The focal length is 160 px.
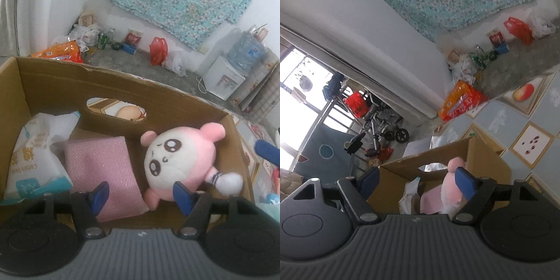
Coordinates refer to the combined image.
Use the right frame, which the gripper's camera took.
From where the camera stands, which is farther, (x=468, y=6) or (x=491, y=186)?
(x=468, y=6)

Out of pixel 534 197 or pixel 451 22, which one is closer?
pixel 534 197

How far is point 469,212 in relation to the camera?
6.2 cm

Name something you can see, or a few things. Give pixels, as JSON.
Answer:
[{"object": "plush", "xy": [449, 190]}]

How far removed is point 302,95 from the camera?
2.130m

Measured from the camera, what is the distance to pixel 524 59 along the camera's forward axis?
37.27 inches

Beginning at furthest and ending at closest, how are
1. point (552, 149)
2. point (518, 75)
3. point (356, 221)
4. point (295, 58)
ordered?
point (295, 58)
point (518, 75)
point (552, 149)
point (356, 221)

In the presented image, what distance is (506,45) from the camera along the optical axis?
112.7cm

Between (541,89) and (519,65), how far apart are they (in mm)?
1017

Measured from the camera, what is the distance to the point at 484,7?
3.032 feet

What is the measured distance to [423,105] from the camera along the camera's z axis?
5.832ft

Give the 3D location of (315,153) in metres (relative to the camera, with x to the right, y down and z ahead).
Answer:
(-1.581, 0.212, 2.065)

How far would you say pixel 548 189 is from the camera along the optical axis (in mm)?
166

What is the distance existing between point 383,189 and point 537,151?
0.345 meters

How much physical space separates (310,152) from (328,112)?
76.7 centimetres

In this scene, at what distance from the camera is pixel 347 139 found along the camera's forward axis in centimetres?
245.2

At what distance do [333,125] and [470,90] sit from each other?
2246mm

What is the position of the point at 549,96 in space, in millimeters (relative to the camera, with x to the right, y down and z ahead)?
(242, -80, 220)
